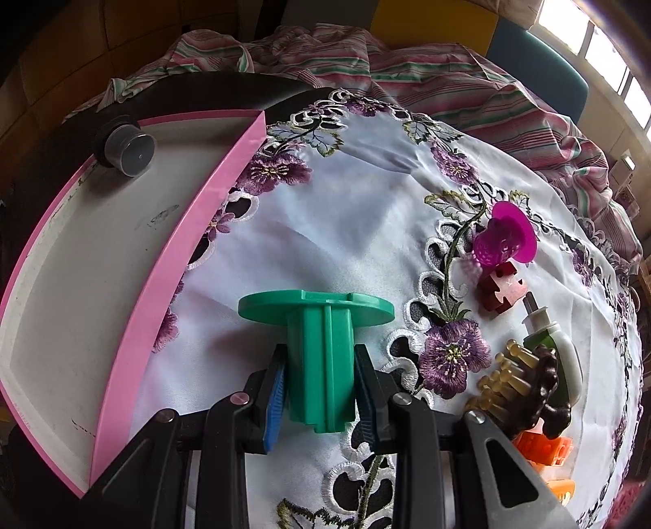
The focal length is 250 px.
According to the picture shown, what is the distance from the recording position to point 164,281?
0.110m

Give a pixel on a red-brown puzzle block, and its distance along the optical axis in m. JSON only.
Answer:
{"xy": [503, 291], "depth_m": 0.146}

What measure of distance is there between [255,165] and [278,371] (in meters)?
0.162

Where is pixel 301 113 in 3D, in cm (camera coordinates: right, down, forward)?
(-2.0, -19.0, 23.2)

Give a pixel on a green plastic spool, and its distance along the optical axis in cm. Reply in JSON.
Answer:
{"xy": [320, 350], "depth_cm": 9.7}

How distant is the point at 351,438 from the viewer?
108 millimetres

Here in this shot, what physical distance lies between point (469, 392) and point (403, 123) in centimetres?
29.2

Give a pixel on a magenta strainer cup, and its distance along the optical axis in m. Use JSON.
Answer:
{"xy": [507, 238], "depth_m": 0.149}

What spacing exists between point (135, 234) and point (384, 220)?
182 mm

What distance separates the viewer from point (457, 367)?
0.131 metres

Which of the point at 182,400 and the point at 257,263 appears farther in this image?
the point at 257,263

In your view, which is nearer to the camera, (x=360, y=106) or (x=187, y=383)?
(x=187, y=383)

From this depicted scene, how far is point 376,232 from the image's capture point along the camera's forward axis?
16.7cm

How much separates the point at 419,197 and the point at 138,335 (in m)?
0.217

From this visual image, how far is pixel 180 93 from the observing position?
11.44 inches

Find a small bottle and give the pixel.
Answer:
(561, 354)

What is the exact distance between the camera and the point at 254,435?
0.065m

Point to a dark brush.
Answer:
(525, 387)

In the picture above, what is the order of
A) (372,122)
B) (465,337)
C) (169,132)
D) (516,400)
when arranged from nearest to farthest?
(516,400), (465,337), (169,132), (372,122)

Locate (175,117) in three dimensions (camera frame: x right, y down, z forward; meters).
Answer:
(-0.145, -0.167, 0.178)

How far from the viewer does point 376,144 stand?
218mm

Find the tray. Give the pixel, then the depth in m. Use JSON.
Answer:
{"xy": [179, 261], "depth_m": 0.121}

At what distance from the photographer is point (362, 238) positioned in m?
0.163
